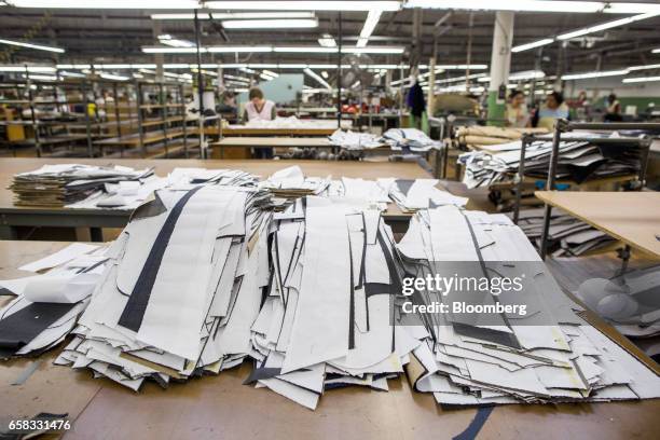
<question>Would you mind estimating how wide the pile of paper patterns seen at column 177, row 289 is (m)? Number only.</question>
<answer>0.47</answer>
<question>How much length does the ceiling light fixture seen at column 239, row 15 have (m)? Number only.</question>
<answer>1.29</answer>
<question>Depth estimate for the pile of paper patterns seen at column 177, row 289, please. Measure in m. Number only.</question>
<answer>1.34</answer>
